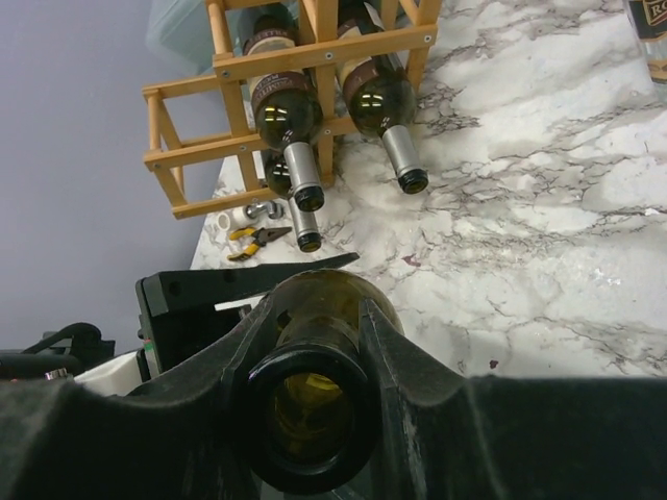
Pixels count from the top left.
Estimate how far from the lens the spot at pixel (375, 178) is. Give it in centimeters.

54.7 cm

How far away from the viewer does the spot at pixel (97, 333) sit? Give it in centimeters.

32.6 cm

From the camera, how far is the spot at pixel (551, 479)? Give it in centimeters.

2.9 cm

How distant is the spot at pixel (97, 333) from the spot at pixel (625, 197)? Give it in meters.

0.455 m

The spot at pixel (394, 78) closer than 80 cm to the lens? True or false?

True

